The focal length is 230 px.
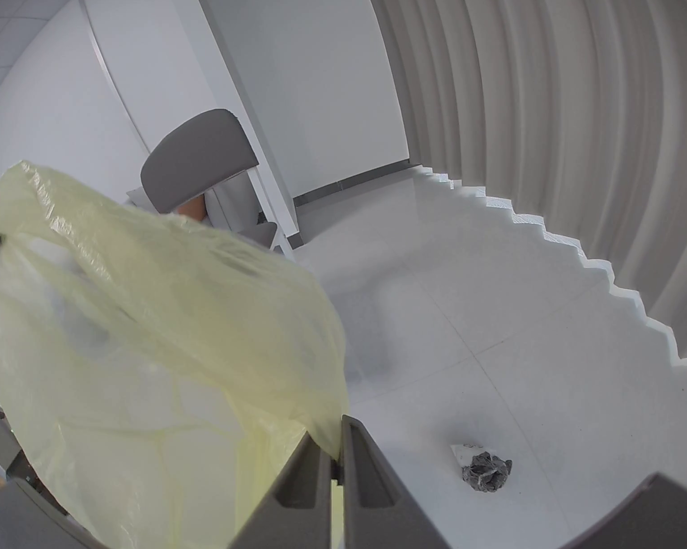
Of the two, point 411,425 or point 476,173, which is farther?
point 476,173

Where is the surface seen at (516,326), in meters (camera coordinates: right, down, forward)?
(0.573, 0.157, 0.649)

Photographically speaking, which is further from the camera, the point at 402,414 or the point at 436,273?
the point at 436,273

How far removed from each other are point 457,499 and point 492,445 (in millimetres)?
158

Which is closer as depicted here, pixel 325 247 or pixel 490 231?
pixel 490 231

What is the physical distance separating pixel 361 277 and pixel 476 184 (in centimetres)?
103.6

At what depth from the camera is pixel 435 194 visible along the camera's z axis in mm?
1534

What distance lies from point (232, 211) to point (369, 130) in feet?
4.46

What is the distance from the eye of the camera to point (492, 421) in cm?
46.8

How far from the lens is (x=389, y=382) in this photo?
645mm

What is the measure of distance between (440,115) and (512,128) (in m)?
0.61

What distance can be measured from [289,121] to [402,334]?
179.0 centimetres

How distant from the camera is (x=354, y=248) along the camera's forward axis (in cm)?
127.1

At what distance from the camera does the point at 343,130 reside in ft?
5.85

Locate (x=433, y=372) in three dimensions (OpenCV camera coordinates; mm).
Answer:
(270, 285, 630)

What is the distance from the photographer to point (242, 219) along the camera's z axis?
1.27 m

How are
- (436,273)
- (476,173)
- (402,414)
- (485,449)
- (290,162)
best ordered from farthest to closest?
(290,162), (476,173), (436,273), (402,414), (485,449)

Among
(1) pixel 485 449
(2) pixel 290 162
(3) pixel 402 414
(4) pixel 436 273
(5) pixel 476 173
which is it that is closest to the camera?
(1) pixel 485 449

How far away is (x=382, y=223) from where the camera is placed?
1394mm

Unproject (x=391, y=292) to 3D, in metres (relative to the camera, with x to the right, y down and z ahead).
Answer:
(0.196, 0.070, 0.937)

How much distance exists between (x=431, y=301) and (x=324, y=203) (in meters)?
1.40

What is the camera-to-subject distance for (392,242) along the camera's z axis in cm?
121.3

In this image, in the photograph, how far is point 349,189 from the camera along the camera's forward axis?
205.5cm
